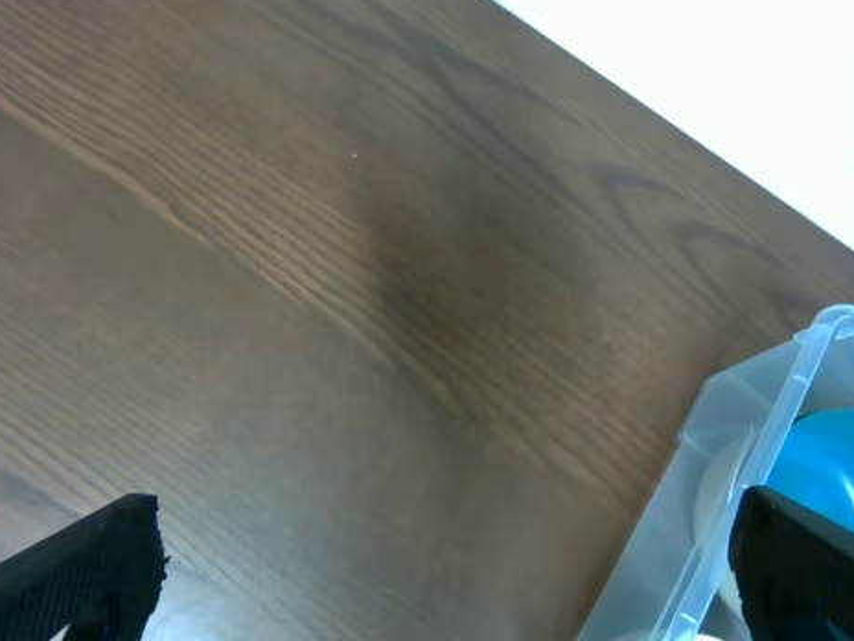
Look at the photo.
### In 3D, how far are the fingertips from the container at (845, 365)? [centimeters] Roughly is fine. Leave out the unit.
42

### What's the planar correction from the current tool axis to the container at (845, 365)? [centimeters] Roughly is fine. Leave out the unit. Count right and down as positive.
[28, 14]

